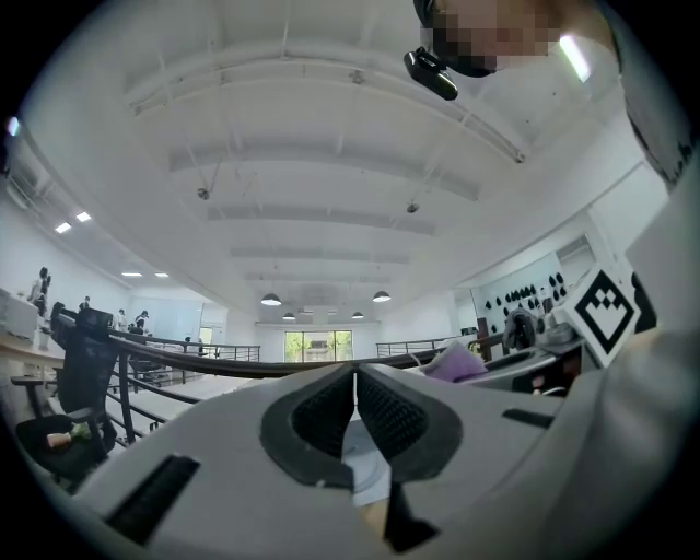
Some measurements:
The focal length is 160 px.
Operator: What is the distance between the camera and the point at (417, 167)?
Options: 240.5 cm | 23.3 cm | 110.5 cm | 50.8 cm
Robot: 240.5 cm
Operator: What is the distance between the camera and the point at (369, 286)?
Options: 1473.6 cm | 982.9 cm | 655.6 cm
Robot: 655.6 cm
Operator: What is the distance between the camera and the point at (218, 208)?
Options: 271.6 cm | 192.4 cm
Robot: 271.6 cm
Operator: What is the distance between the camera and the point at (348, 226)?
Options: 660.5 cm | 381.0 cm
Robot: 381.0 cm
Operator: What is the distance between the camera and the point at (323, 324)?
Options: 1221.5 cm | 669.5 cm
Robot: 669.5 cm
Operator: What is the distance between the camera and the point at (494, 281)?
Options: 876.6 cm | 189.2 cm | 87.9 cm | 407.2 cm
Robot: 407.2 cm
